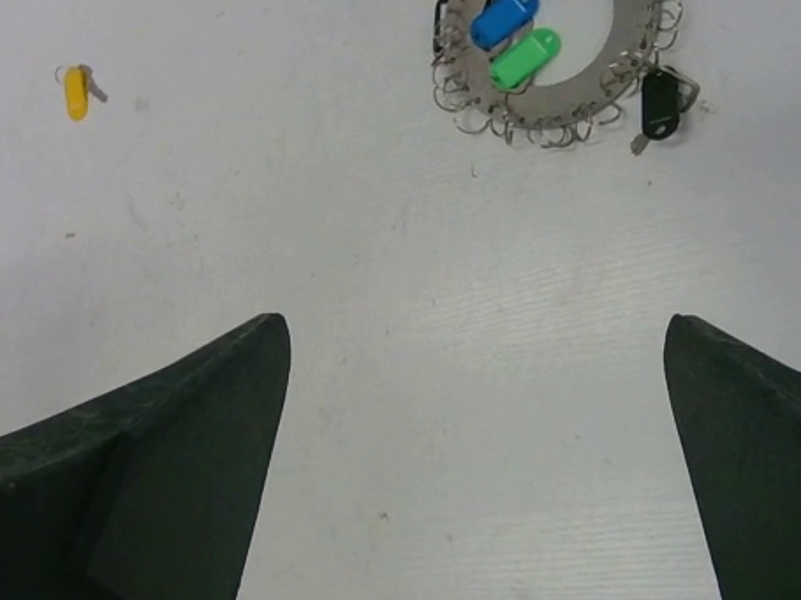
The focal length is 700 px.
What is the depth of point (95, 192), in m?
0.581
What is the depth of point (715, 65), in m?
0.391
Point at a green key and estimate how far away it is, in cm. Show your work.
Position in the image: (511, 71)
Edges: (493, 83), (555, 34)
Apparent size = √((555 − 493)² + (83 − 34)²) = 79 px
True size ≈ 4.9 cm
Depth = focal length × true size ÷ apparent size = 700 × 4.9 ÷ 79 = 43.4 cm
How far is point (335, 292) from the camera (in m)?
0.473
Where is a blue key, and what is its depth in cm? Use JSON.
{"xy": [518, 6], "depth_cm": 43.9}
